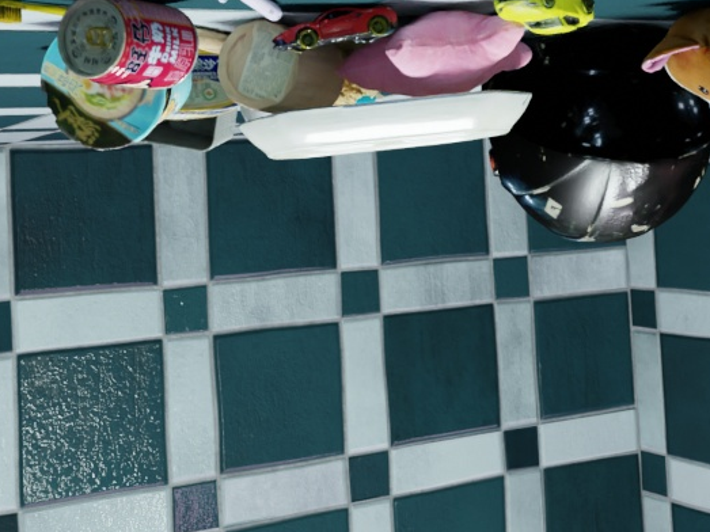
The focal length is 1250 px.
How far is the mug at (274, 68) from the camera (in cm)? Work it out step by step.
Opposite edges: (218, 57), (346, 57)
Physical size ≈ 11.5 cm
Apparent size = 346 - 218 = 128 px
Distance from the camera = focal length · physical size / apparent size = 1250 · 11.5 / 128 = 112.3 cm
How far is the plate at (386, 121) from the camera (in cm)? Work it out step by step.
Opposite edges: (242, 135), (528, 106)
Physical size ≈ 26.0 cm
Apparent size = √((528 - 242)² + (135 - 106)²) = 287 px
Distance from the camera = focal length · physical size / apparent size = 1250 · 26.0 / 287 = 113.2 cm
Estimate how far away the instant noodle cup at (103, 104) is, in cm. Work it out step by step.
Opposite edges: (43, 60), (187, 98)
Physical size ≈ 13.0 cm
Apparent size = √((187 - 43)² + (98 - 60)²) = 149 px
Distance from the camera = focal length · physical size / apparent size = 1250 · 13.0 / 149 = 109.1 cm
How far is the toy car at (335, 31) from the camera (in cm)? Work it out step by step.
Opposite edges: (274, 37), (397, 20)
Physical size ≈ 10.3 cm
Apparent size = √((397 - 274)² + (37 - 20)²) = 124 px
Distance from the camera = focal length · physical size / apparent size = 1250 · 10.3 / 124 = 103.8 cm
